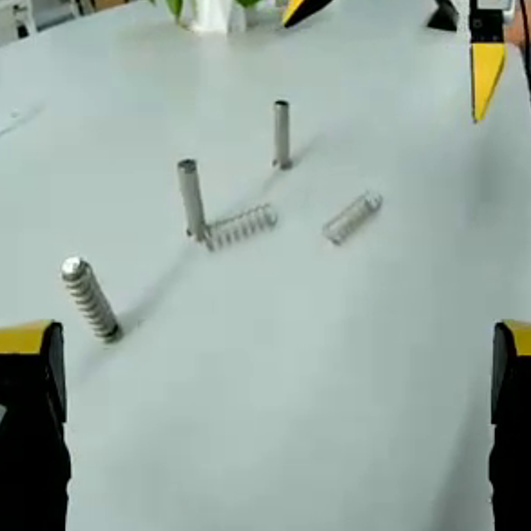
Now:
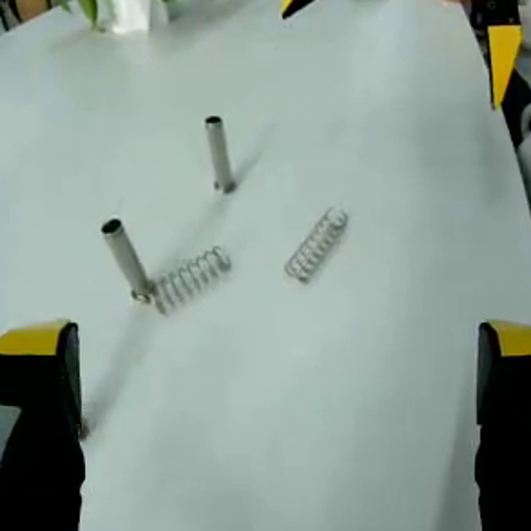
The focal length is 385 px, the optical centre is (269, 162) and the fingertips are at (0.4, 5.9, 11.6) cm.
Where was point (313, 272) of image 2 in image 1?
[346, 238]
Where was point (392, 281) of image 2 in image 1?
[413, 257]
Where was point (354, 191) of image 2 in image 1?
[393, 183]
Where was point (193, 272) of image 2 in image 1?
[243, 221]
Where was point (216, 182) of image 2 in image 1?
[275, 159]
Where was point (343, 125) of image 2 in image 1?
[395, 133]
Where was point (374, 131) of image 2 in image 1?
[421, 140]
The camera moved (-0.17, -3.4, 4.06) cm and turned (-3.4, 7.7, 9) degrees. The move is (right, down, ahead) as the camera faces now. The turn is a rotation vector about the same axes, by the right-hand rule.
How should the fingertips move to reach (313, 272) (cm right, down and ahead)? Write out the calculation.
Match in image 1: (346, 238)
Lens distortion: small
Corrected for the turn = (346, 238) rotated by (3.4, -7.7, -9) degrees = (302, 205)
Parallax in y = 205 − 272 = -67 px
Pixels from centre = 205 − 162 = 43 px
Depth = (focal length × move down − pixels from centre × move ahead) ÷ parallax = (385 × (-3.4) − 43 × 4.06) ÷ (-67) = (-1309 − 174.58) ÷ (-67) = -1483.58 ÷ (-67) = 22.1 cm
Right of the camera ≈ 2.6 cm
Down from the camera ≈ 6.5 cm
From the fingertips = (right, down, depth) − fingertips = (2.6, 6.5, 22.1) − (0.4, 5.9, 11.6) = (2.2, 0.6, 10.5) cm
Between the fingers? no
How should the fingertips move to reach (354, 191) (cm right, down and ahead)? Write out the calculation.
Match in image 1: (393, 183)
Lens distortion: small
Corrected for the turn = (393, 183) rotated by (3.4, -7.7, -9) degrees = (338, 145)
Parallax in y = 145 − 191 = -46 px
Pixels from centre = 145 − 162 = -17 px
Depth = (focal length × move down − pixels from centre × move ahead) ÷ parallax = (385 × (-3.4) − (-17) × 4.06) ÷ (-46) = (-1309 − (-69.02)) ÷ (-46) = -1239.98 ÷ (-46) = 27.0 cm
Right of the camera = (x − centre x) × depth ÷ focal length = (354 − 269) × 27.0 ÷ 385 = 6.0 cm
Down from the camera = (y − centre y) × depth ÷ focal length = (191 − 162) × 27.0 ÷ 385 = 2.0 cm
From the fingertips = (right, down, depth) − fingertips = (6.0, 2.0, 27.0) − (0.4, 5.9, 11.6) = (5.6, -3.9, 15.4) cm
Between the fingers? no
